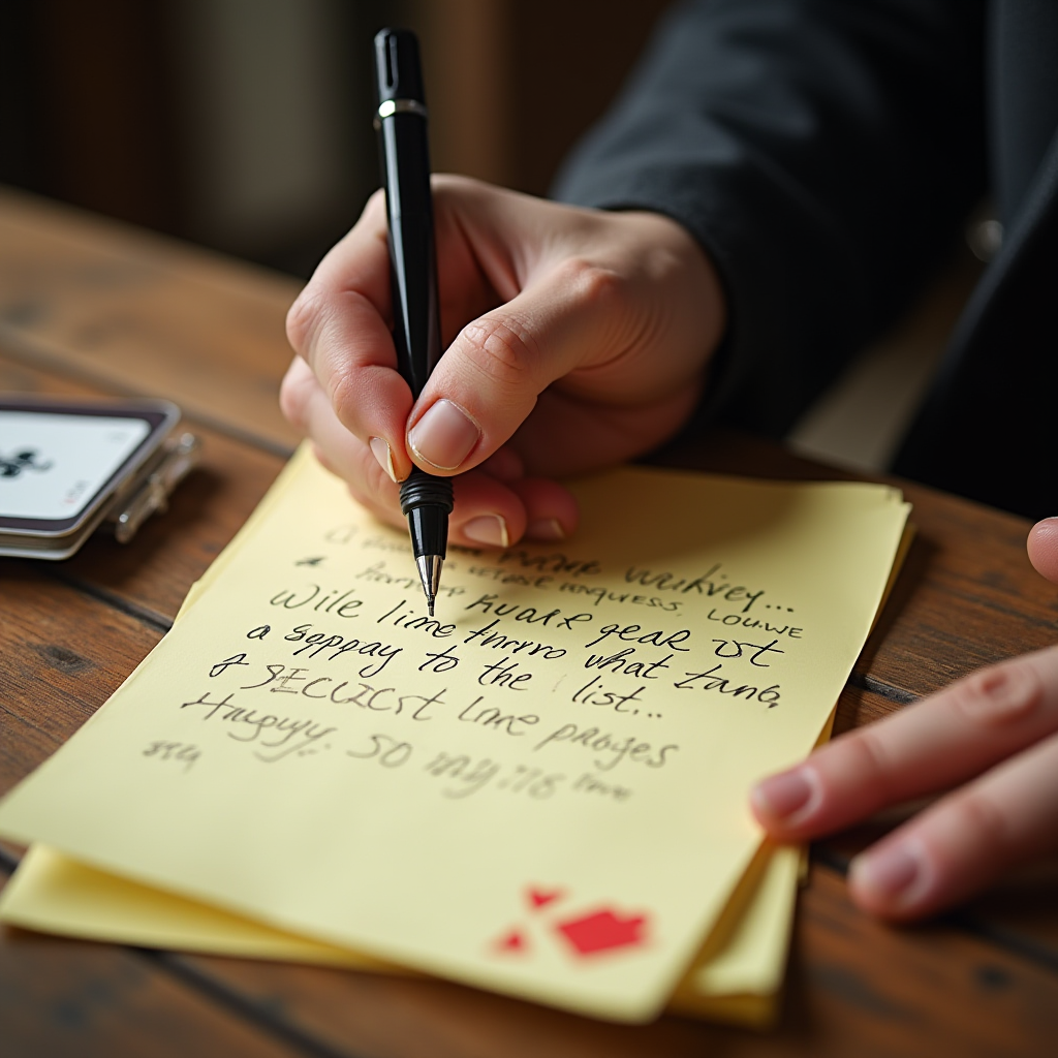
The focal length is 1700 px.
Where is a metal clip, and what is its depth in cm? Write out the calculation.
Position in the image: (157, 487)
Endpoints: (116, 537), (195, 437)
Size in pixels = sqrt((195 - 116)^2 + (537 - 437)^2) = 127 px
True size ≈ 3.0 cm
Distance from the camera = focal length * true size / size in pixels = 1700 * 3.0 / 127 = 40.2 cm
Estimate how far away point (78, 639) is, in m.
0.35
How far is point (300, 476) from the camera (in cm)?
40.1
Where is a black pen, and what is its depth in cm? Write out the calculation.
Position in the image: (412, 275)
Endpoints: (396, 30), (430, 614)
Size in pixels = sqrt((430 - 396)^2 + (614 - 30)^2) = 585 px
True size ≈ 13.1 cm
Distance from the camera = focal length * true size / size in pixels = 1700 * 13.1 / 585 = 38.1 cm
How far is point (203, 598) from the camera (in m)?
0.35
